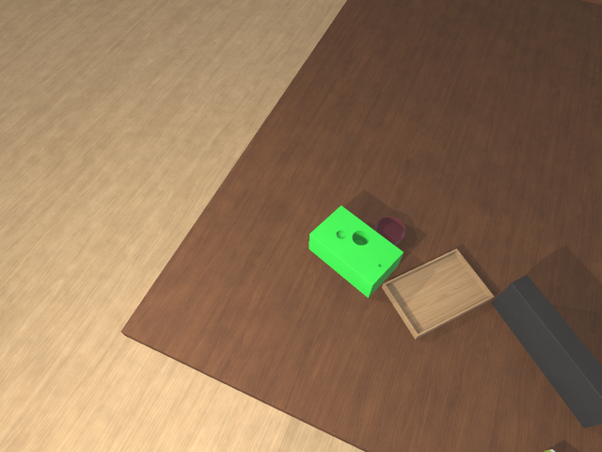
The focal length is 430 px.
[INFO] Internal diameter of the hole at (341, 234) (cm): 2.1
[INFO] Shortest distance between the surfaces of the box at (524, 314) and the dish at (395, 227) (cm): 21.5
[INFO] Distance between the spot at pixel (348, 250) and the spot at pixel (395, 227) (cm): 15.7
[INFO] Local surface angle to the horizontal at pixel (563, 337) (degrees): 0
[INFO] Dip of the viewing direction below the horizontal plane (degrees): 58
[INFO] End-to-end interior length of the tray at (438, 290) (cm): 17.7
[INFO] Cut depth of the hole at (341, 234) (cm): 0.7
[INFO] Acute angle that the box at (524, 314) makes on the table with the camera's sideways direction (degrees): 65
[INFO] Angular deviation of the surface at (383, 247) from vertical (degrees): 90
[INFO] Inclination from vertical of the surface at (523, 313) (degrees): 0
